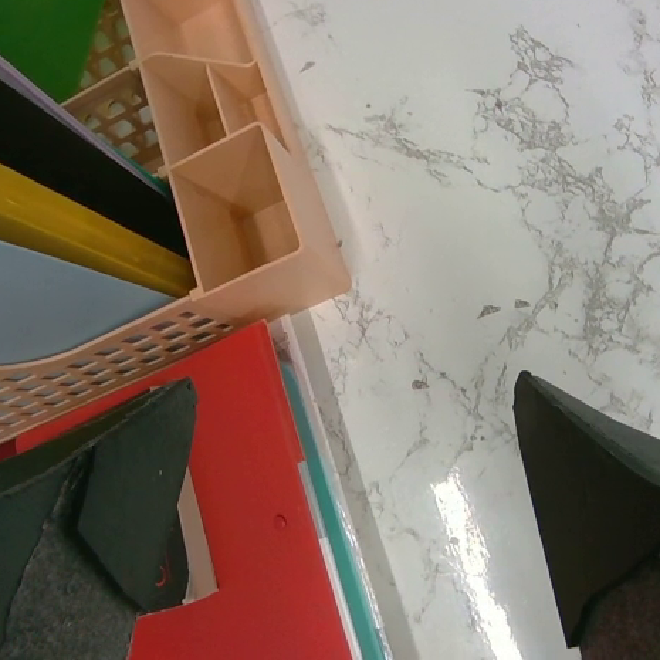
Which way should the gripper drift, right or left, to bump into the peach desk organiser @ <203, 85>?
left
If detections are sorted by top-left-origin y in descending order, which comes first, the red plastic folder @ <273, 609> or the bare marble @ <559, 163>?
the red plastic folder
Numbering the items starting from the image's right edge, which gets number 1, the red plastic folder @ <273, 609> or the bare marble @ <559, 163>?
the bare marble
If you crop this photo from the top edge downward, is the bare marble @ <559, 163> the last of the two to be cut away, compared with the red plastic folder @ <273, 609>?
no
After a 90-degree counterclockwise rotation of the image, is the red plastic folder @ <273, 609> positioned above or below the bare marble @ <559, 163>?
below
